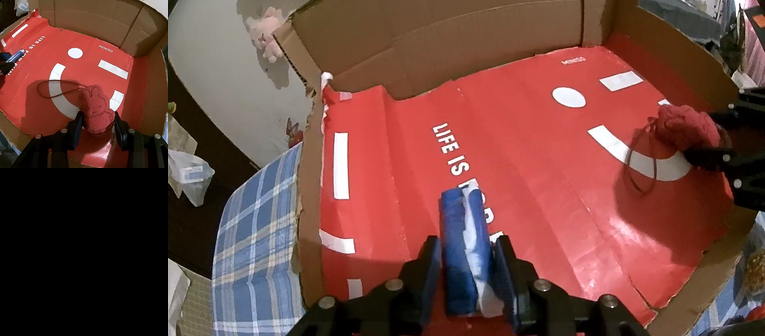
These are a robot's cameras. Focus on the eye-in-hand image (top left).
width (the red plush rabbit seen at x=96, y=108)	3.3cm
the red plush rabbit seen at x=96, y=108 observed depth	10.0cm
